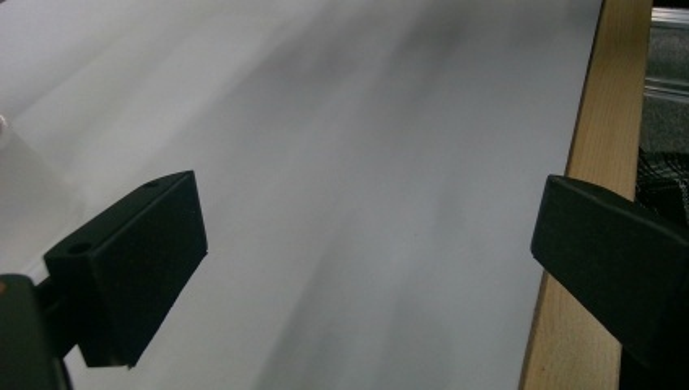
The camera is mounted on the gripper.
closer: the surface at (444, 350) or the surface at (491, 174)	the surface at (444, 350)
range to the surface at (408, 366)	0.119 meters
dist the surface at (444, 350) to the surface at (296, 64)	0.186 meters
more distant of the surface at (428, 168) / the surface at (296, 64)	the surface at (296, 64)
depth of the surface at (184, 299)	0.143 meters
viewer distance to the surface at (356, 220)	0.156 meters
